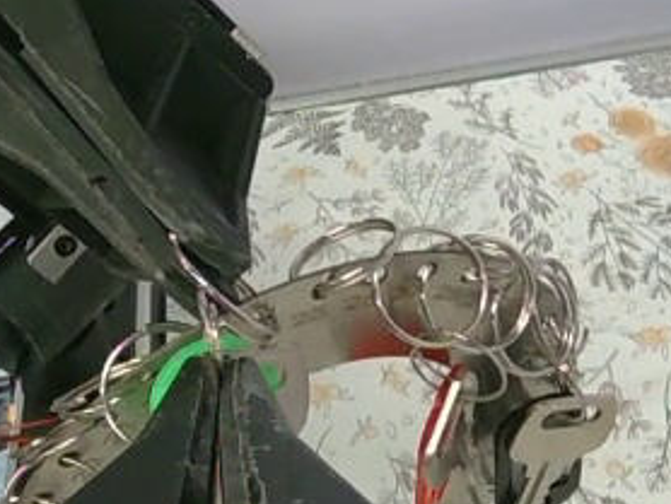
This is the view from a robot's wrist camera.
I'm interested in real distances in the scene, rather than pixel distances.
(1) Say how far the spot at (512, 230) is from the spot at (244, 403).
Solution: Somewhere around 548 millimeters.
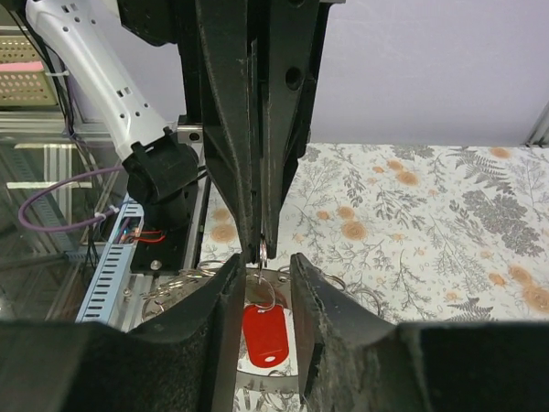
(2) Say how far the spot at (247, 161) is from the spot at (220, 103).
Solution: Somewhere around 27 millimeters.
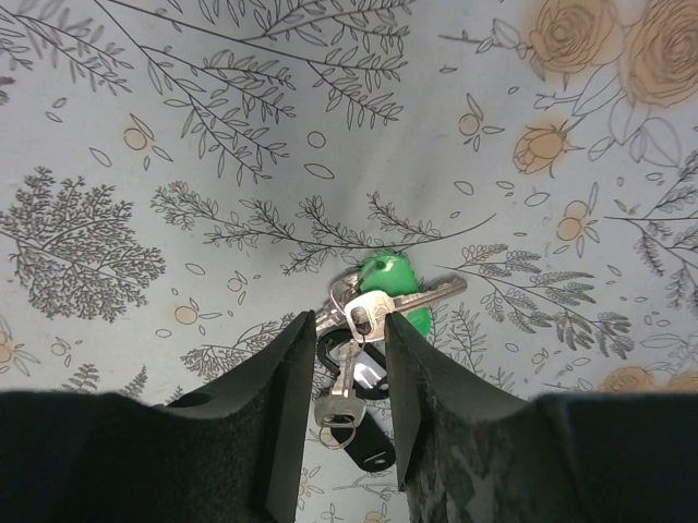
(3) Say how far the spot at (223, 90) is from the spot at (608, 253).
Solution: Somewhere around 168 millimeters.
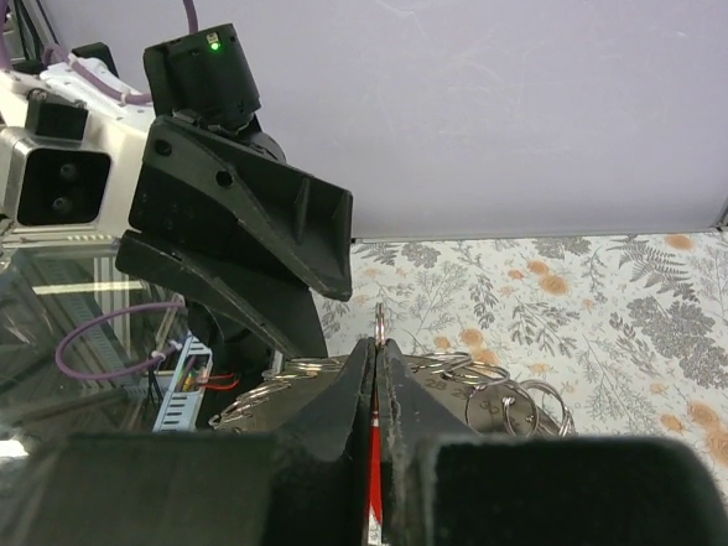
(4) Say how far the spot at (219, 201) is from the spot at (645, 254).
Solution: Somewhere around 689 millimeters.
